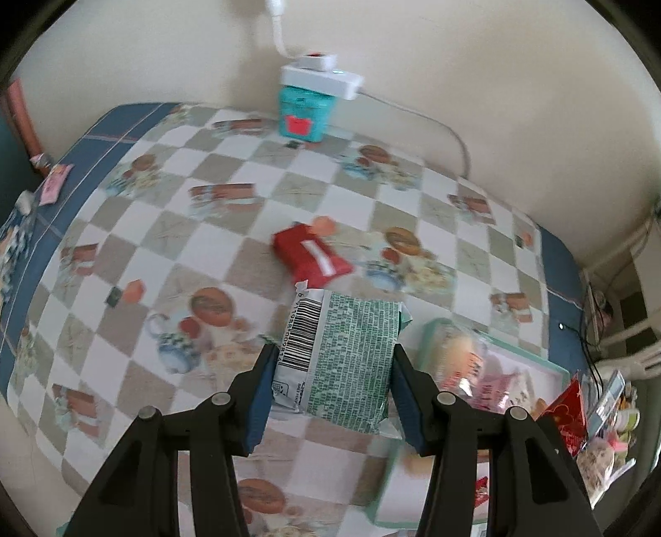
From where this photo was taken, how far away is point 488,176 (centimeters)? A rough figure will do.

Looks like 40cm.

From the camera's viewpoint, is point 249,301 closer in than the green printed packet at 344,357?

No

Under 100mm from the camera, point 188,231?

No

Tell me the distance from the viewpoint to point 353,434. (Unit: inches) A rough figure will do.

Somewhere near 8in.

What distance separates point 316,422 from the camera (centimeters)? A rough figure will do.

21cm, roughly.

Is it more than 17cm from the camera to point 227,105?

Yes

